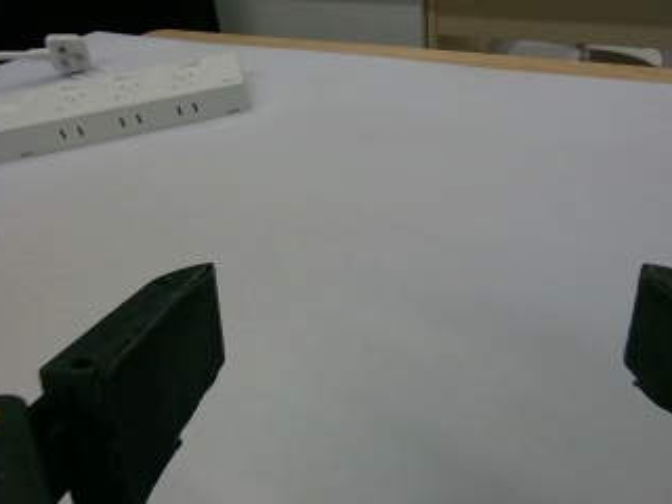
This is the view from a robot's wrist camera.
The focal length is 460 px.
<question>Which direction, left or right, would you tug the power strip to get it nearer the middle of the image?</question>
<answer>right</answer>
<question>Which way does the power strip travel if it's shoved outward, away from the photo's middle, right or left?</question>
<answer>left</answer>
